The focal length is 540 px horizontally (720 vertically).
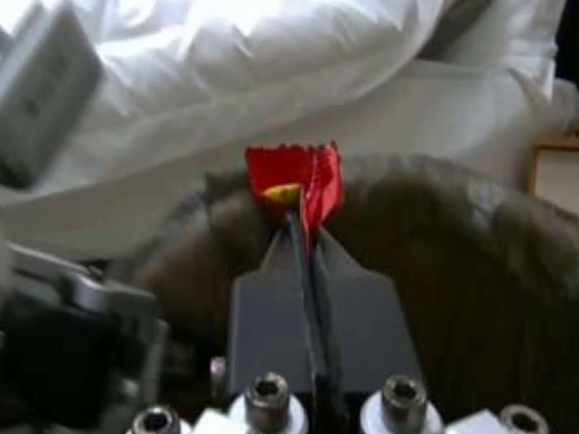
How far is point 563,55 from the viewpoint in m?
1.177

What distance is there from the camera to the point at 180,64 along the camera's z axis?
0.568m

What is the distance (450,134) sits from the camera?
2.924ft

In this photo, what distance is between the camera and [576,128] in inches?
38.11

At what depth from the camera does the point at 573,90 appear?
111.4 centimetres

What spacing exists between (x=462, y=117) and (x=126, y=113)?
580 mm

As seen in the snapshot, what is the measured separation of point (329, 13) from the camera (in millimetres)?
711

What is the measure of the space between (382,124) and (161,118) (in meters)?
0.353

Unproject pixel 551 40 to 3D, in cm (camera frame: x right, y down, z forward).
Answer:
(50.7, -25.5, 109.6)

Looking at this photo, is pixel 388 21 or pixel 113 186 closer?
pixel 113 186

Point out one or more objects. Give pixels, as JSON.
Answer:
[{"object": "red wrapper", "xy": [296, 180]}]

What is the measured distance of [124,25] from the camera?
56.1 cm

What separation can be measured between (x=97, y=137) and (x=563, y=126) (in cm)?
88.2

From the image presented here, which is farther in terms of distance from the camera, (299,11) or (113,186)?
(299,11)

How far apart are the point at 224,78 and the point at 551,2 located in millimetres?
781

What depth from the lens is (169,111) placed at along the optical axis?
0.565 m

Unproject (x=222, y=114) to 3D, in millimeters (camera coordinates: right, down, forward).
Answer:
(-75, -86, 613)
